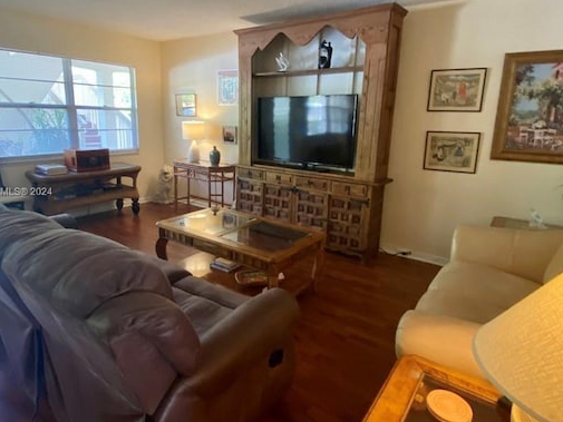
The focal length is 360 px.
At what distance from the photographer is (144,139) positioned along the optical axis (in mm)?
5186

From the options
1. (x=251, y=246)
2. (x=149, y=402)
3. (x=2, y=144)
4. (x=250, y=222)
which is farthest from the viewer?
(x=2, y=144)

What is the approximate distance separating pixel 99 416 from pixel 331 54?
11.2ft

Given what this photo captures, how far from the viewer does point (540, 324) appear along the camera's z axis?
2.37ft

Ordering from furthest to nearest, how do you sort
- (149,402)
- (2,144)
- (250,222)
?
(2,144) > (250,222) > (149,402)

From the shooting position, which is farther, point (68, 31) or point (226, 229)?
point (68, 31)

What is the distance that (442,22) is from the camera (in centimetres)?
310

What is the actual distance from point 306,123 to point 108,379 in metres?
3.00

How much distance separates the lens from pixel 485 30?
2947 mm

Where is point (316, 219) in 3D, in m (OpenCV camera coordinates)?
(0.35, 0.09, 3.66)

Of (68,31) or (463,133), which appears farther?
(68,31)

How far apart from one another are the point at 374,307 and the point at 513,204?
5.17 ft

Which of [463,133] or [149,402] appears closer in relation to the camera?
[149,402]

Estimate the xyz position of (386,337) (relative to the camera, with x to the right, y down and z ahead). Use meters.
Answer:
(0.65, 0.79, 2.31)

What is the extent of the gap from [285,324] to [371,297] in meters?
1.50

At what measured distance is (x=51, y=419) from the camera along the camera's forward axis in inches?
62.7

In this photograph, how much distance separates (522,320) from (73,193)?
454cm

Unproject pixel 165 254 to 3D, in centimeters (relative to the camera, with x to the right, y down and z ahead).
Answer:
(-101, 37, 306)

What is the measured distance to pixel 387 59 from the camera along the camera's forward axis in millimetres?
3059

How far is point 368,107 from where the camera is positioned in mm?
3207

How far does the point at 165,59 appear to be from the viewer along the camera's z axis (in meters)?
5.08

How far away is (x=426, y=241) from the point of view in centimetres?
356

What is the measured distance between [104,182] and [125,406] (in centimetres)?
395
